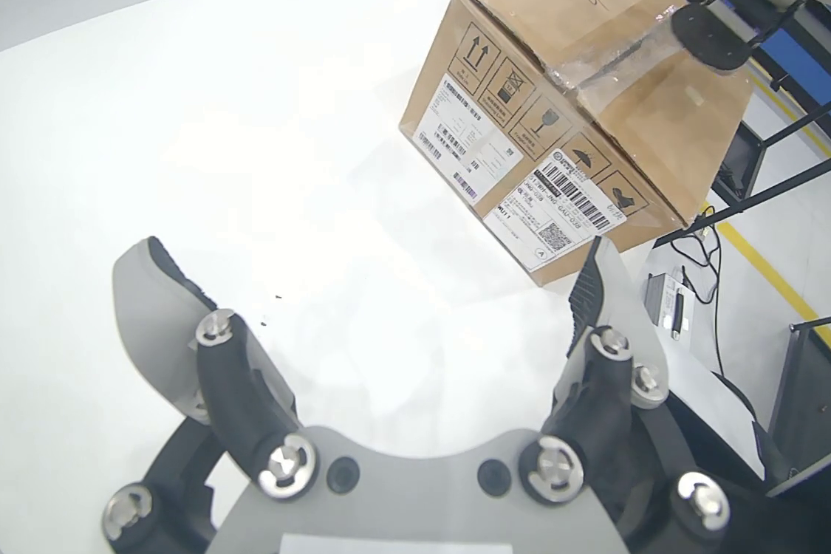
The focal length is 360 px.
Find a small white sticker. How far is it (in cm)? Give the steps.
Position in the image: (554, 210)
Endpoints: (519, 184), (579, 245)
Apparent size = √((579 - 519)² + (245 - 184)²) = 86 px
Actual size ≈ 7.4 cm
Depth = focal length × actual size / apparent size = 360 × 7.4 / 86 = 31.0 cm
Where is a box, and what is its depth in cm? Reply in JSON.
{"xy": [561, 154], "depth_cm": 27.3}
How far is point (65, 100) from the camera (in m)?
0.292
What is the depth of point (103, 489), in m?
0.201
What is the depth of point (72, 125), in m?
0.286
